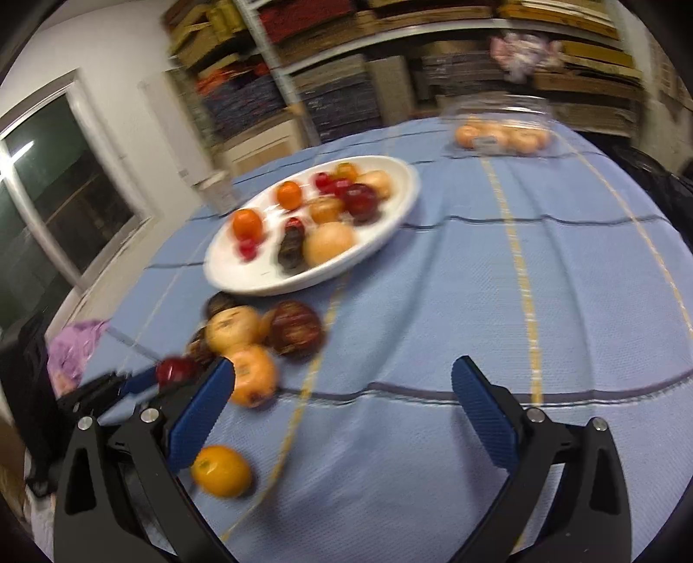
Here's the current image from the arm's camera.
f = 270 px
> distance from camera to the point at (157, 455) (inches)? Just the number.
1.8
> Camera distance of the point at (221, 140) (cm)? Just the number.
145.6
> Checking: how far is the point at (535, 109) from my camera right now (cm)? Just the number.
23.1
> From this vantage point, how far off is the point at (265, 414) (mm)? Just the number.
169
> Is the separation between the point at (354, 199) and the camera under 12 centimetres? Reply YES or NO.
NO
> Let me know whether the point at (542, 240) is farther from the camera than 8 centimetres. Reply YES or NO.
YES
